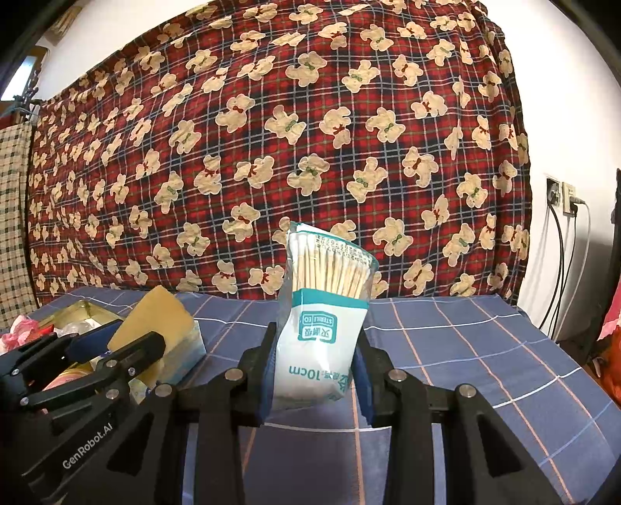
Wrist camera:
What's the depth of the blue checked cloth located at (x=322, y=455) in this frame, in millimetres? Digits only.

149

How wide does the cotton swab packet located at (x=324, y=295) measure, in millimetres? Digits only.

38

How far off is the blue checked cloth located at (x=322, y=455) from the cotton swab packet located at (x=324, y=295), in millimetres? Digits only.

144

How far does the cotton swab packet located at (x=324, y=295) lie from the point of view of this shot, in millimetres? Digits only.

109

